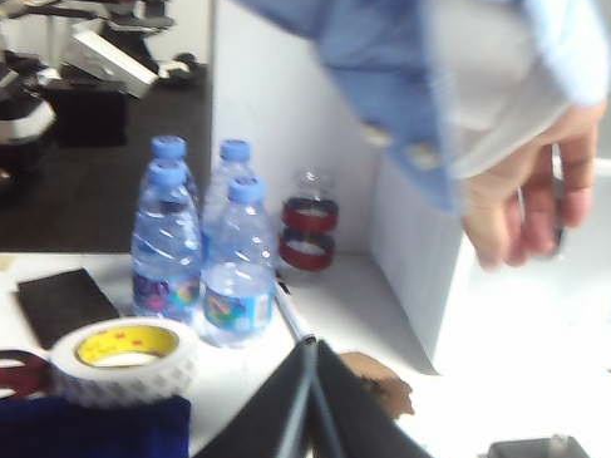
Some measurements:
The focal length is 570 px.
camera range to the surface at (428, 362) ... 0.55 m.
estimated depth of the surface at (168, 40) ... 5.03 m.
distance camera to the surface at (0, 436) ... 0.40 m.
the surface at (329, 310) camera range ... 0.61 m.
